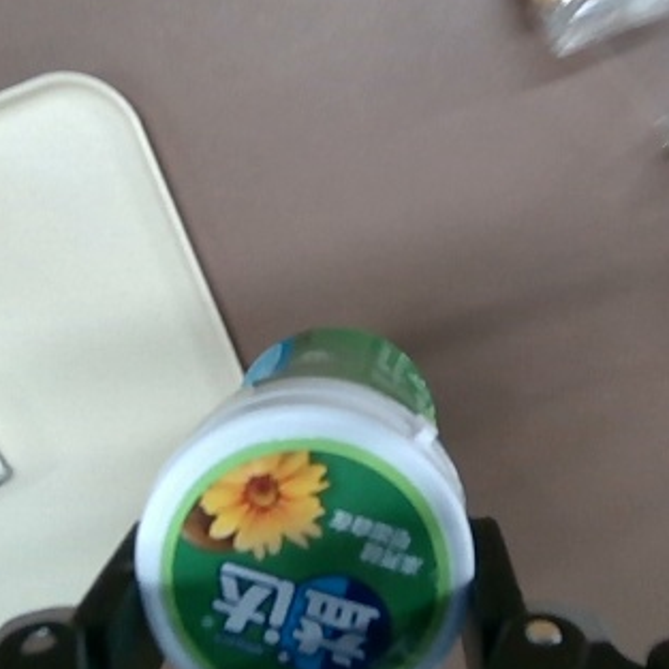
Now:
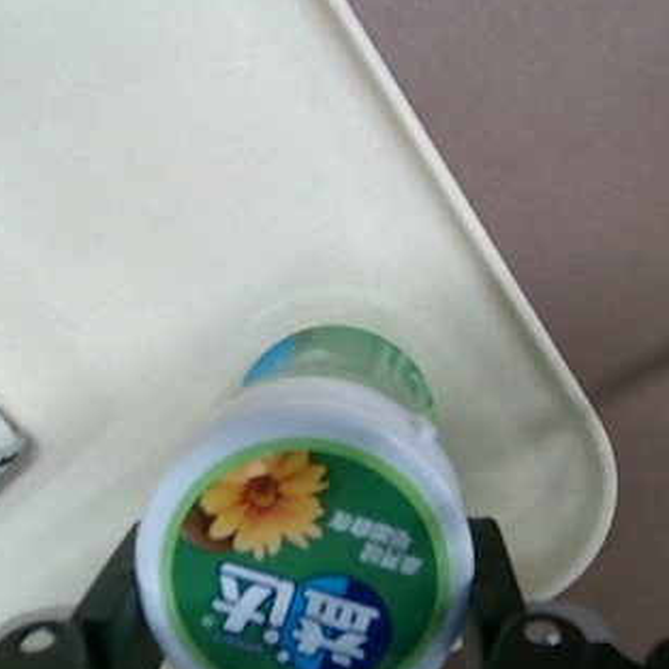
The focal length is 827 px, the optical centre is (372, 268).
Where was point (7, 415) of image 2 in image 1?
[2, 457]
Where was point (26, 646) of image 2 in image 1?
on the gripper
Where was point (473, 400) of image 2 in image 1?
hidden
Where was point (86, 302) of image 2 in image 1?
[55, 407]
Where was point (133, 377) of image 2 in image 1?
[73, 449]
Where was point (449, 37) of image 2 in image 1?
[266, 315]
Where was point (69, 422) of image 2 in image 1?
[34, 464]
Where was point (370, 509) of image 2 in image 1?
moved
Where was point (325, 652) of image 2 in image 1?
moved
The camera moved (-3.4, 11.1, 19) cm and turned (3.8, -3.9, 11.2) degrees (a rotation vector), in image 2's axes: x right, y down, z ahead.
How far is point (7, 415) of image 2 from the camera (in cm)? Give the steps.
Match in image 1: (2, 457)
Lens distortion: small
Corrected for the turn = (2, 457) rotated by (-3.8, 3.9, -11.2) degrees = (109, 573)
Shift in y = 573 - 415 = 158 px
Pixels from centre = 573 - 268 = 305 px
Depth = (focal length * move down - pixels from centre * move ahead) / shift = (827 * 11.1 - 305 * 19) / 158 = (9179.7 - 5795) / 158 = 3384.7 / 158 = 21.4 cm
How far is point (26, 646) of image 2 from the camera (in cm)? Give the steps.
Match in image 1: it moves with the camera, so can't triangulate
Depth ~ 10.4 cm
